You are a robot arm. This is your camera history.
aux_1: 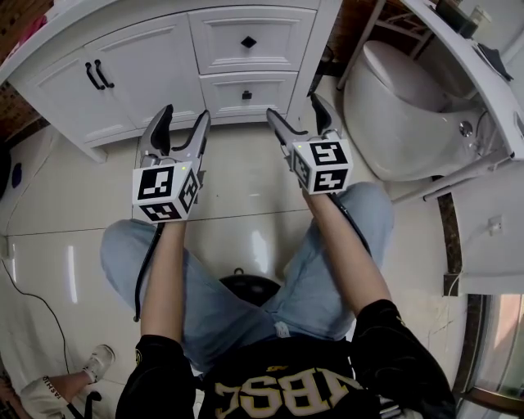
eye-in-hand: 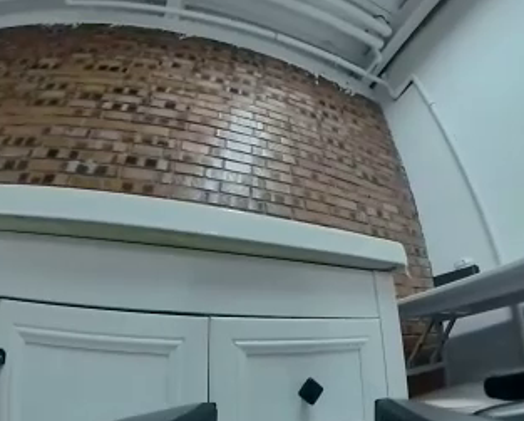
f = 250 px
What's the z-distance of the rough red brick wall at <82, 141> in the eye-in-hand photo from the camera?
0.94 metres.
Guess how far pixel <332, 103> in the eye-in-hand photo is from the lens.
1.63 metres.
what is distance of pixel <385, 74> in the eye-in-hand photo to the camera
1.89 metres.
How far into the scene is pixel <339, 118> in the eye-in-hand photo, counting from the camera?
1.56 metres.
